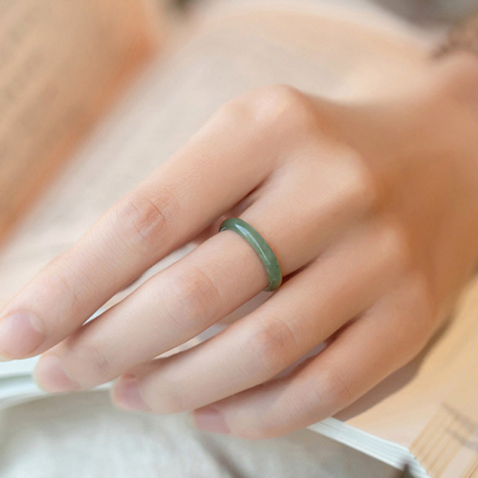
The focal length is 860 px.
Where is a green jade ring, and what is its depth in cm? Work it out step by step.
Position in the image: (257, 248)
Edge pixels: (232, 217), (281, 282)
Apparent span = √((281 - 232)² + (282 - 217)²) = 81 px
Physical span ≈ 2.0 cm
Depth = focal length × physical span / apparent span = 860 × 2.0 / 81 = 21.2 cm
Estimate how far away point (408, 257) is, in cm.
23.1
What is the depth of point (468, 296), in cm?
24.8
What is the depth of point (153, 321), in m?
0.204
